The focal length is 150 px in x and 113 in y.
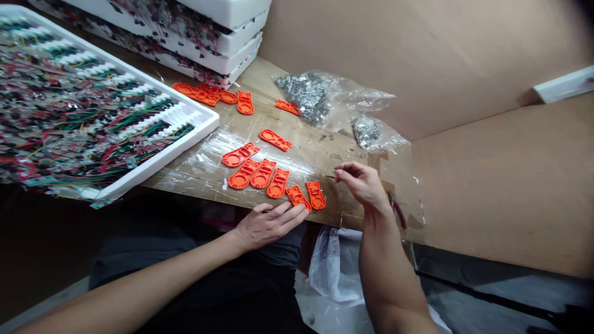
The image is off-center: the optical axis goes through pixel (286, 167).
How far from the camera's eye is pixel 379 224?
0.988 ft

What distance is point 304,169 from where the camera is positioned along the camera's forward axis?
389mm

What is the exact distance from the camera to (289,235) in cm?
37.7

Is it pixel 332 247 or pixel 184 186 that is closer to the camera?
pixel 184 186

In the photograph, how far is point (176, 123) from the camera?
0.887 ft

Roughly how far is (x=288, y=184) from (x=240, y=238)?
178mm

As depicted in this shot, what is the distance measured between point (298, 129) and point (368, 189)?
0.280m

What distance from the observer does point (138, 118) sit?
24.4cm

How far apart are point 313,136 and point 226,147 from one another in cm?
25.9

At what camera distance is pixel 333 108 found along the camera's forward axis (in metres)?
0.486

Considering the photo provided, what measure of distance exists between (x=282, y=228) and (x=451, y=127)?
87.3cm

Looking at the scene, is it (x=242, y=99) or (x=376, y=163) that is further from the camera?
(x=376, y=163)

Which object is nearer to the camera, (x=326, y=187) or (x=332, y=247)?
(x=326, y=187)

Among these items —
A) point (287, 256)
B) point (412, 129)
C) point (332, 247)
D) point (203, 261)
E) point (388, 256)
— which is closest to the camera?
point (203, 261)

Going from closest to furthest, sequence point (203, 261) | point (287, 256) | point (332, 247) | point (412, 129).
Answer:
point (203, 261)
point (287, 256)
point (332, 247)
point (412, 129)

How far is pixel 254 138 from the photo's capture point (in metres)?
0.360

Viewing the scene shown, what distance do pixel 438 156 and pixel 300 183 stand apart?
0.659 metres

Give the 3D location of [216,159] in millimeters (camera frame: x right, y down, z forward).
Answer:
(-144, -23, 302)

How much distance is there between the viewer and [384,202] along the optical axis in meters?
0.296

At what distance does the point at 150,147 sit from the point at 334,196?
413 mm

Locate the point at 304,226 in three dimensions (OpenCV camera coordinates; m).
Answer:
(0.051, 0.225, 0.422)

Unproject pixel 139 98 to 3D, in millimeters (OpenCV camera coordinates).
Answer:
(-254, -159, 253)

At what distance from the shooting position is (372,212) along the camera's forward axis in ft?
1.037
